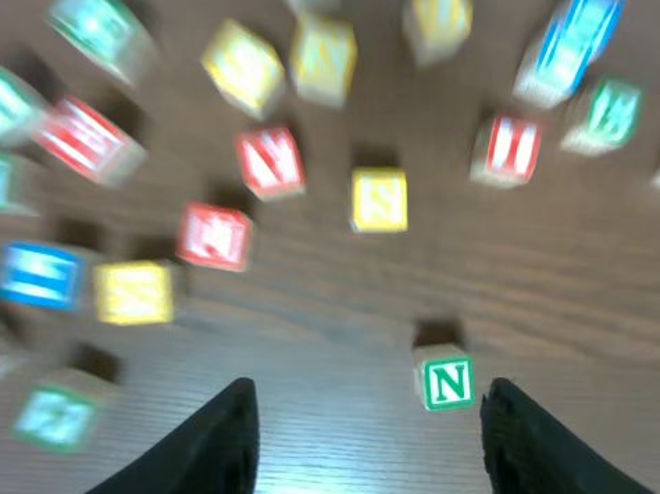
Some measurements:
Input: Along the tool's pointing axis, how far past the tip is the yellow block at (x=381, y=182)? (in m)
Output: 0.177 metres.
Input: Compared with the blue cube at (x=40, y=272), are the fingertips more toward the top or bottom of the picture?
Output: Bottom.
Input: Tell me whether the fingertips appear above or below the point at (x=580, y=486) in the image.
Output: Above.
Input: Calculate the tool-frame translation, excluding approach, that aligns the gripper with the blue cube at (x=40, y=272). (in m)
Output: Left 0.171 metres, down 0.044 metres.
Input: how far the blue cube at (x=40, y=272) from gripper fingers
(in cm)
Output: 22.1 centimetres.
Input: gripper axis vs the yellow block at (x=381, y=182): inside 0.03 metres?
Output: Yes.
